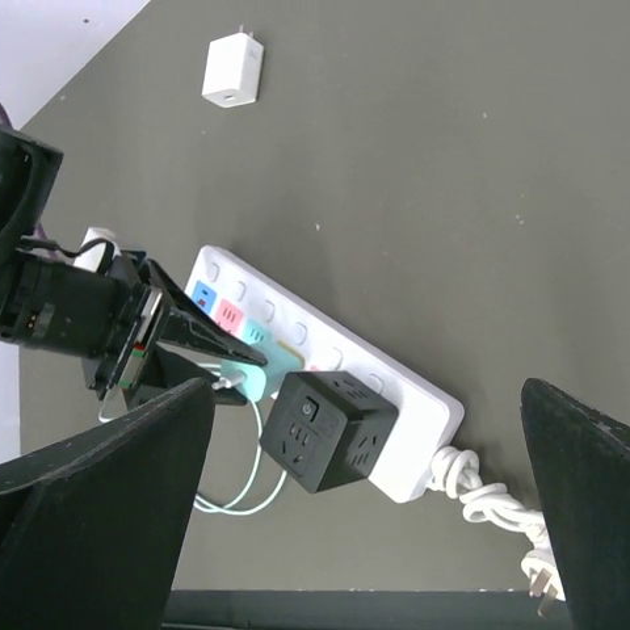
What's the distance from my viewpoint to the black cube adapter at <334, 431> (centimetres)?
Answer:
Roughly 31.7 cm from the viewpoint.
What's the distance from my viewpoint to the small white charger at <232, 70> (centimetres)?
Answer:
Roughly 50.3 cm from the viewpoint.
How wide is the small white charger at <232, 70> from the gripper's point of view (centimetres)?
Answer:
5.7 cm, roughly.
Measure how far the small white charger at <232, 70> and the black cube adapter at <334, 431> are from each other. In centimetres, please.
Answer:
Close to 38.4 cm.
